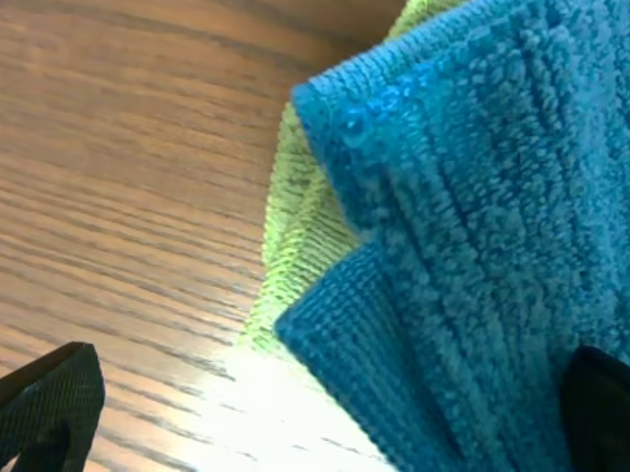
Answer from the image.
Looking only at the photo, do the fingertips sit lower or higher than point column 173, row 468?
higher
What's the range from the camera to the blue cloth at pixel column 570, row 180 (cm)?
9.3
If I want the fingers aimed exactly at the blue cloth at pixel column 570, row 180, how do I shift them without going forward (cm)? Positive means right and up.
4.6, 3.4
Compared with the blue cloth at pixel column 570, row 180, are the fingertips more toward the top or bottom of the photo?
bottom
